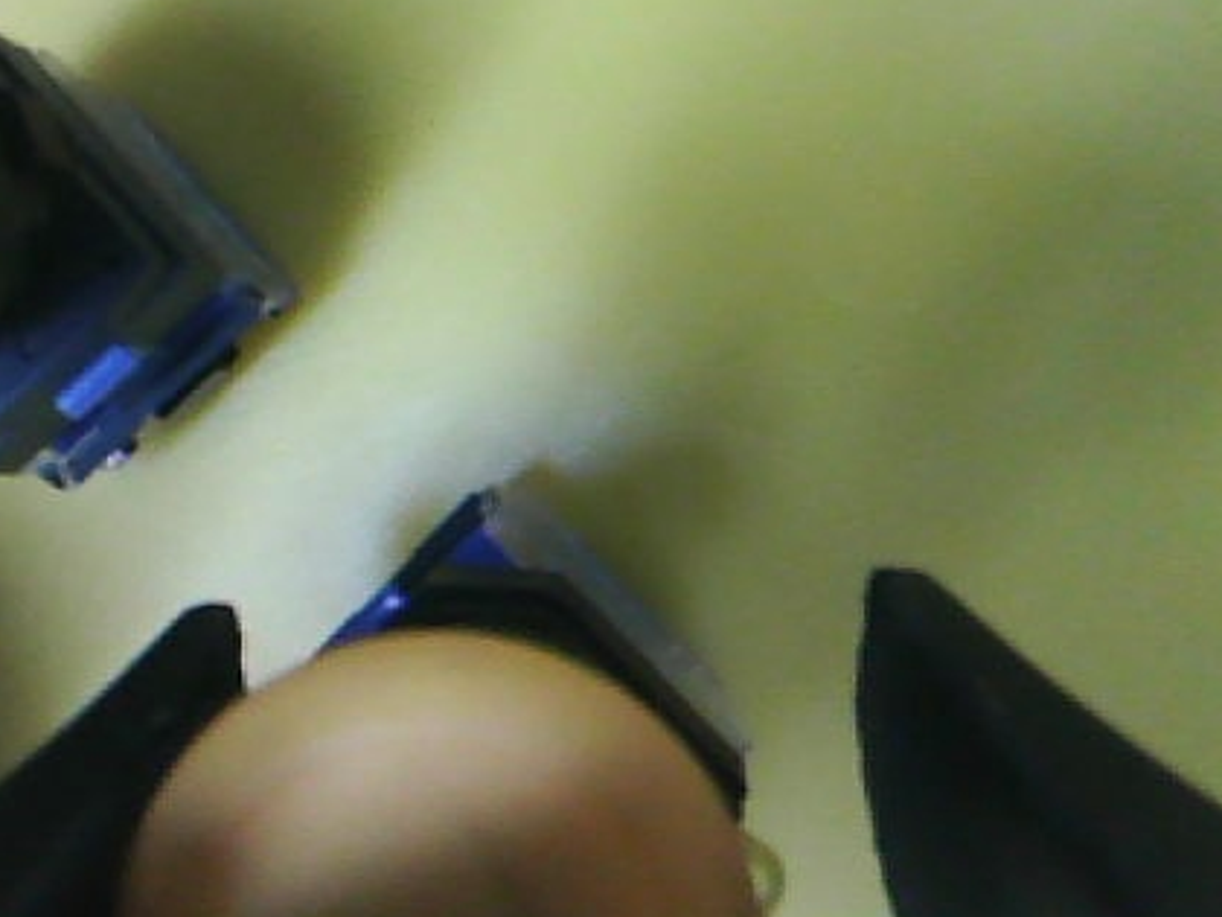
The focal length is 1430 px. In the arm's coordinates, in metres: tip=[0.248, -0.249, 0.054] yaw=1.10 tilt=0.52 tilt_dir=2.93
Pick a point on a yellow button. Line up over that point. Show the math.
Yellow button: pixel (449, 839)
Where the gripper would land: (577, 703)
Error right in the picture ≈ -0.001 m
Error up in the picture ≈ -0.002 m
Picture right, in the arm's axes = (cos(yaw), sin(yaw)) = (cos(1.10), sin(1.10)) = (0.454, 0.891)
Picture up, in the arm's axes = (-sin(yaw), cos(yaw)) = (-0.891, 0.454)
Move = error right * picture right + error up * picture up = -0.001 * (0.454, 0.891) + (-0.002) * (-0.891, 0.454) = (0.001, -0.002) m
Target = tip + move = (0.248, -0.249) + (0.001, -0.002) = (0.249, -0.251) m
Length of the move = sqrt(0.001^2 + (-0.002)^2) = 0.002 m
Lined up before moving (within 0.02 m)? 0.002 < 0.02, so yes
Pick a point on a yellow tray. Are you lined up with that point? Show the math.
Yellow tray: pixel (1016, 82)
Where the gripper would land: (577, 703)
Error right in the picture ≈ 0.044 m
Error up in the picture ≈ 0.061 m
Picture right, in the arm's axes = (cos(yaw), sin(yaw)) = (cos(1.10), sin(1.10)) = (0.454, 0.891)
Picture up, in the arm's axes = (-sin(yaw), cos(yaw)) = (-0.891, 0.454)
Move = error right * picture right + error up * picture up = 0.044 * (0.454, 0.891) + 0.061 * (-0.891, 0.454) = (-0.034, 0.067) m
Target = tip + move = (0.248, -0.249) + (-0.034, 0.067) = (0.214, -0.182) m
Length of the move = sqrt((-0.034)^2 + 0.067^2) = 0.075 m
Lined up (within 0.02 m)? 0.075 >= 0.02, so no
